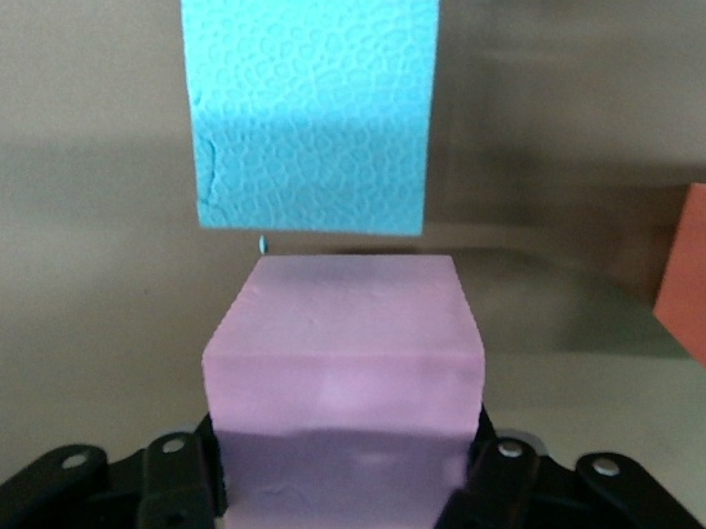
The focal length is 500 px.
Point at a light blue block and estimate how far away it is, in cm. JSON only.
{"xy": [311, 78], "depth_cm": 11.9}
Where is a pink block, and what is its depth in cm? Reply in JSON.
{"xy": [346, 360], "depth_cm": 10.9}
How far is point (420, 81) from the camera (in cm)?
12.0
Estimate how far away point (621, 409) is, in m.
0.23
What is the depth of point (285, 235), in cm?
19.5
